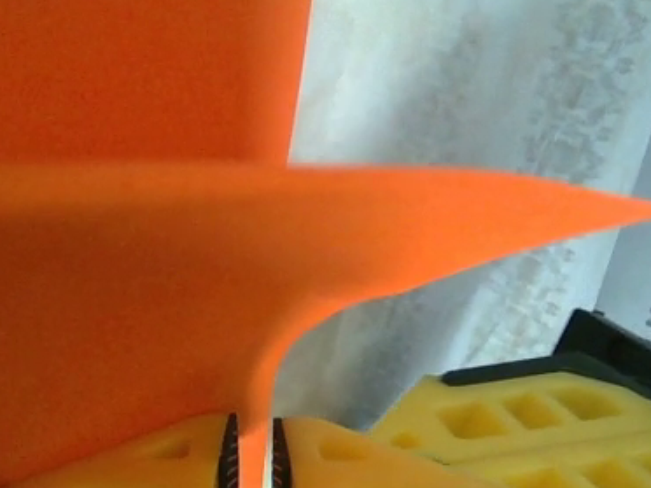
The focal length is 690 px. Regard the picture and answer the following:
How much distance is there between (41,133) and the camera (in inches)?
2.29

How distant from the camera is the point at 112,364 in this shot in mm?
74

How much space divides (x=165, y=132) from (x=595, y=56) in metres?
0.220

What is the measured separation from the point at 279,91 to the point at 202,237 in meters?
0.020

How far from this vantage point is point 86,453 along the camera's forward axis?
0.250 ft

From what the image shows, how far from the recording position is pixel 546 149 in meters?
0.232

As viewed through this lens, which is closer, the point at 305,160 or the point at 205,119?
the point at 205,119

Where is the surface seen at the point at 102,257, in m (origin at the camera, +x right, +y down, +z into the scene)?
(-0.022, 0.001, 0.067)

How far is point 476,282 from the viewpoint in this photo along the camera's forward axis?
21.2 cm

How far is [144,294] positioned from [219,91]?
0.024 m

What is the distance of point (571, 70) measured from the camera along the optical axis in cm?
22.5

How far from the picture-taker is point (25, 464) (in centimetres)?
7.0

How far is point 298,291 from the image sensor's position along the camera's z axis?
0.095 m

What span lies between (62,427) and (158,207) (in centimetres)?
2.6

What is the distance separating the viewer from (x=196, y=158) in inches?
2.93

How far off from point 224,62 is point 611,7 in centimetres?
21.5

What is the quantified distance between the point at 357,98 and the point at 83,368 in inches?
2.31

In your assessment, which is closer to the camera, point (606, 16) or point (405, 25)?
point (405, 25)

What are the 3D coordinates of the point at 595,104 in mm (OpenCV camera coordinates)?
(106, -56, 281)

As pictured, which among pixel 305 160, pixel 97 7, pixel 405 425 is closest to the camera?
pixel 97 7

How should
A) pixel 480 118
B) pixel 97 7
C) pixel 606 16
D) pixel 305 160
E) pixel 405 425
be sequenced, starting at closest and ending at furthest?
pixel 97 7, pixel 305 160, pixel 405 425, pixel 480 118, pixel 606 16

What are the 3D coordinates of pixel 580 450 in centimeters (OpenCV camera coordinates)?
(4.0, 3.3, 11.7)

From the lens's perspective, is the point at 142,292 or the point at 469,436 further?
the point at 469,436
